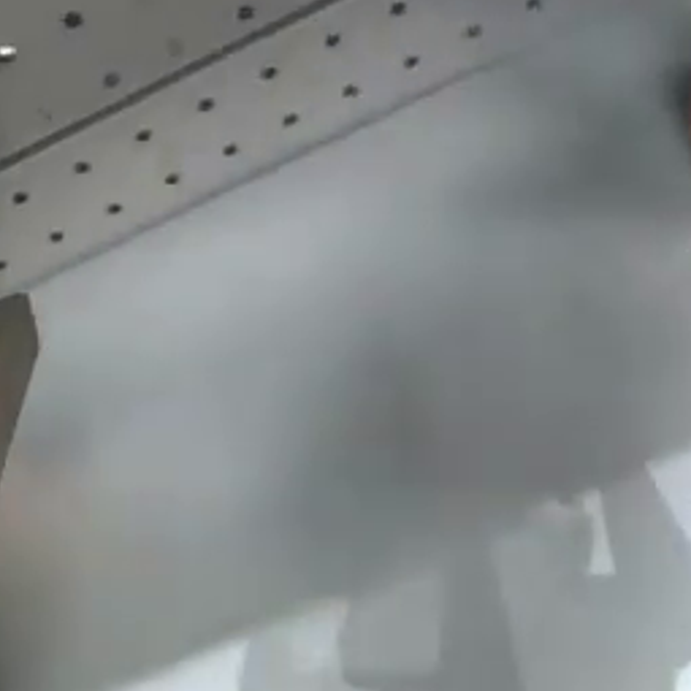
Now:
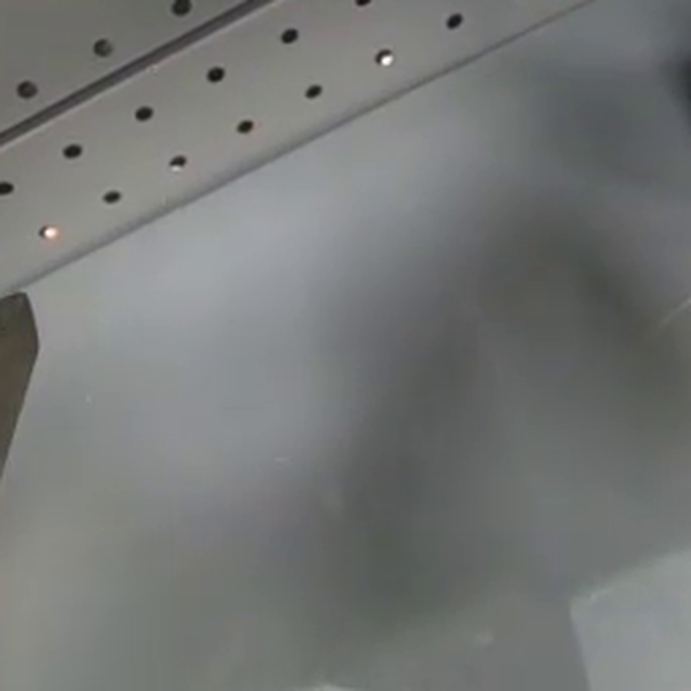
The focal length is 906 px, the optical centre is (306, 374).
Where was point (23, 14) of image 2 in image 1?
[113, 15]
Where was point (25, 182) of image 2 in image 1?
[100, 163]
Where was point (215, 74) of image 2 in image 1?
[268, 72]
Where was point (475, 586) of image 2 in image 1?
[495, 501]
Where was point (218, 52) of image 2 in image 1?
[271, 53]
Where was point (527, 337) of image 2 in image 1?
[537, 297]
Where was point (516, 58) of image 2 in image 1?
[525, 65]
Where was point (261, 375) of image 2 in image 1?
[306, 331]
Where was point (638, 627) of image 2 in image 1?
[634, 531]
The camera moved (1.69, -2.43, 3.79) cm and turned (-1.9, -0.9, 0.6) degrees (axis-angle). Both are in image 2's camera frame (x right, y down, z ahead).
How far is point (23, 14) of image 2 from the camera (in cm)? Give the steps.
In image 1: (113, 15)
Lens distortion: small
Without the rotation = (113, 15) rotated by (1.9, 0.9, -0.6) degrees = (121, -17)
Parallax in x = 121 - 23 = 98 px
Pixels from centre = 121 - 306 = -185 px
Depth = (focal length * move right - pixels from centre * move ahead) / parallax = (906 * 1.69 - (-185) * 3.79) / 98 = (1531.14 - (-701.15)) / 98 = 2232.29 / 98 = 22.8 cm
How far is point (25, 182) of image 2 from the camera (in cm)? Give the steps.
In image 1: (100, 163)
Lens distortion: small
Without the rotation = (100, 163) rotated by (1.9, 0.9, -0.6) degrees = (111, 134)
Parallax in x = 111 - 25 = 86 px
Pixels from centre = 111 - 306 = -195 px
Depth = (focal length * move right - pixels from centre * move ahead) / parallax = (906 * 1.69 - (-195) * 3.79) / 86 = (1531.14 - (-739.05)) / 86 = 2270.19 / 86 = 26.4 cm
